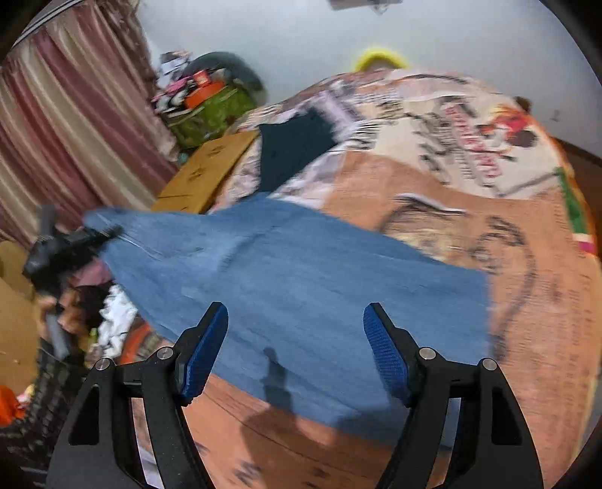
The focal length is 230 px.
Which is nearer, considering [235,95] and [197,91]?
[197,91]

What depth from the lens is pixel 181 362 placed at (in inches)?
2.68

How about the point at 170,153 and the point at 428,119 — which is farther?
the point at 170,153

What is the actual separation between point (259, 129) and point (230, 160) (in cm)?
19.2

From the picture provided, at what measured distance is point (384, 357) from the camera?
83 mm

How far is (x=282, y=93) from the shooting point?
4.760 ft

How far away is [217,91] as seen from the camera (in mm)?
1271

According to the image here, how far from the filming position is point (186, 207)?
0.668 meters

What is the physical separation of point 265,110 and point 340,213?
0.938m

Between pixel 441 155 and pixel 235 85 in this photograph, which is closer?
pixel 441 155

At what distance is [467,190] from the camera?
11.85 inches

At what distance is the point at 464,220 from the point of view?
270 millimetres

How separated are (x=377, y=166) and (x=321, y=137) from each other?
0.489ft

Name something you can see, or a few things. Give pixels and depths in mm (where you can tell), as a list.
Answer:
- jeans [301,277]
- dark garment [294,150]: 526 mm

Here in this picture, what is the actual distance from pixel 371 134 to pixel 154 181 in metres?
1.643

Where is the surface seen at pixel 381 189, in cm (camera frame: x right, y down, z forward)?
(12.9, -8.9, 32.0)

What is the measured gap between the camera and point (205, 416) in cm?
14.9

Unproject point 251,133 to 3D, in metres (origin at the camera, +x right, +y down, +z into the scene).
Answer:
(-0.165, -0.447, 0.808)
